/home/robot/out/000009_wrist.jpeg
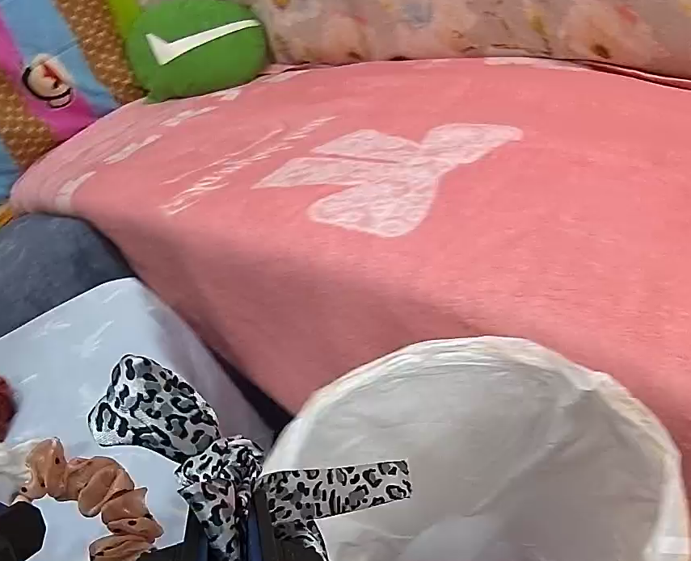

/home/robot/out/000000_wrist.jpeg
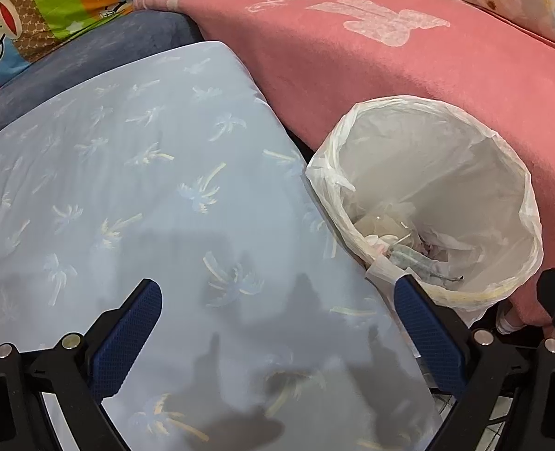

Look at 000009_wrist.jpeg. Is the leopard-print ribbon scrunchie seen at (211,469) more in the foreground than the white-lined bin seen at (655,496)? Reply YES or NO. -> YES
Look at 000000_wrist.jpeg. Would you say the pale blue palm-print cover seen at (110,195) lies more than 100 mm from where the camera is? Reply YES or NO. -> YES
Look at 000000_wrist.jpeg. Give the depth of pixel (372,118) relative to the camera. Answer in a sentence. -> Seen from the camera, pixel (372,118) lies at a depth of 302 mm.
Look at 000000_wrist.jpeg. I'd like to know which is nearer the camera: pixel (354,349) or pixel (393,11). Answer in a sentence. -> Measured from the camera, the closer of pixel (354,349) and pixel (393,11) is pixel (354,349).
